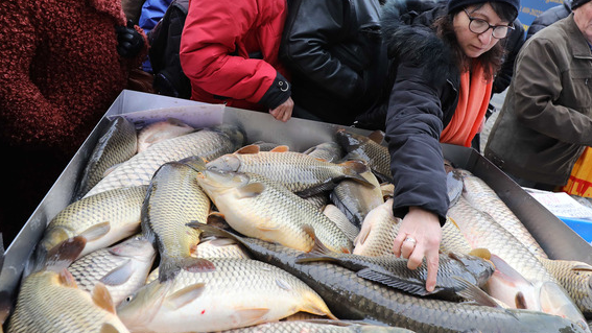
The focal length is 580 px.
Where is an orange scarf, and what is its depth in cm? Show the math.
Pixel: (468, 109)
Endpoints: (455, 144), (480, 69)
Size in pixels = √((480 - 455)² + (144 - 69)²) = 79 px
Physical size ≈ 25.9 cm
Distance = focal length · physical size / size in pixels = 580 · 25.9 / 79 = 190.2 cm
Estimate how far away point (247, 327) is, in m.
1.073
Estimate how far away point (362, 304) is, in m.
1.183
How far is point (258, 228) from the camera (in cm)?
137.2
